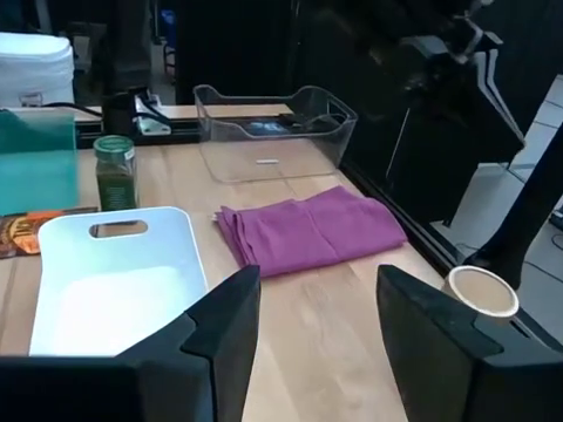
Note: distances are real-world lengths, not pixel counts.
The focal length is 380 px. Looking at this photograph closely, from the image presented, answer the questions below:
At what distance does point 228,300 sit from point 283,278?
379mm

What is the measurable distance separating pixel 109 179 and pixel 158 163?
183 millimetres

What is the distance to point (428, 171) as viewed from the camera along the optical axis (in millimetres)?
1853

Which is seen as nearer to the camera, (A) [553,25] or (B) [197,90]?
(B) [197,90]

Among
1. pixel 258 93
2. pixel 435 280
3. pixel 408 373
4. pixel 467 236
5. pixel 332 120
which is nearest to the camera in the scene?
pixel 408 373

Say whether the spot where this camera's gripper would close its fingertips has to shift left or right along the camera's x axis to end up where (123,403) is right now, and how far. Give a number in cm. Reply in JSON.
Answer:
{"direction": "left", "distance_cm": 2.6}

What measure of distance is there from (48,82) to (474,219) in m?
2.427

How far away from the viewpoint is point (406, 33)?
27.7 cm

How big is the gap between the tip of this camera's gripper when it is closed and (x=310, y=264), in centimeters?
36.2

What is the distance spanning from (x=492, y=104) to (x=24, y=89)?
85.13 inches

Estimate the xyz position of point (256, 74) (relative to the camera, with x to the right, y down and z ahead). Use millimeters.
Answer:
(-96, -520, 1447)

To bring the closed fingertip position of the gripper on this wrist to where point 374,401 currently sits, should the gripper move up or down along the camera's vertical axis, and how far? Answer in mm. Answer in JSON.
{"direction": "down", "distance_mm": 154}

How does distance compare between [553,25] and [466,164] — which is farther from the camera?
[553,25]

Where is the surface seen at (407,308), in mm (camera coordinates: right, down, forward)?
(27, 21, 83)

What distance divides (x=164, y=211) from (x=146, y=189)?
0.186 m

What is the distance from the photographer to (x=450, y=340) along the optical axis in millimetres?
66

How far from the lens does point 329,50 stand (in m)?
1.389

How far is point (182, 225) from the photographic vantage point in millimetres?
398

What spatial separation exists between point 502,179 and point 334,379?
113.36 inches

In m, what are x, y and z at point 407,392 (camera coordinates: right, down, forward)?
(0.028, 0.041, 0.085)

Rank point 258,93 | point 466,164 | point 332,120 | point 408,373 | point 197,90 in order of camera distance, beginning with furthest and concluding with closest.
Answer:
point 466,164 → point 258,93 → point 332,120 → point 197,90 → point 408,373

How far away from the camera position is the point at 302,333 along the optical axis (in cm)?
39.4

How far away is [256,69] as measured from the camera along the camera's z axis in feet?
4.711

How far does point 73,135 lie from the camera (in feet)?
1.841

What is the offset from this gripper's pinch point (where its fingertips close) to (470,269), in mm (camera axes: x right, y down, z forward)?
(161, 33, 234)

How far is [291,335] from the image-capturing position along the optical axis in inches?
15.35
